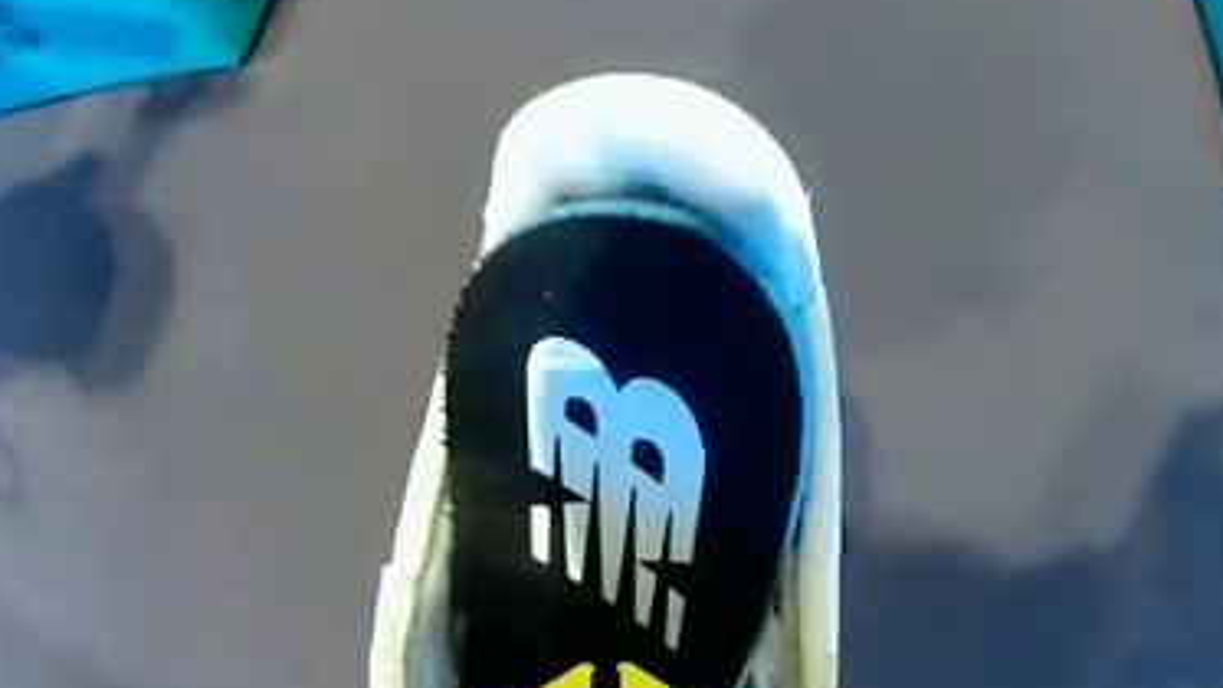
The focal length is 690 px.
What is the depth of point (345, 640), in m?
0.202
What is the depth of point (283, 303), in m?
0.210
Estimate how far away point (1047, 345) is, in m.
0.189
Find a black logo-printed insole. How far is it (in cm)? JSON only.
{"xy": [624, 394], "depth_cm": 10.1}
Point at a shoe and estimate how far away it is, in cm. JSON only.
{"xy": [624, 463], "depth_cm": 10.4}
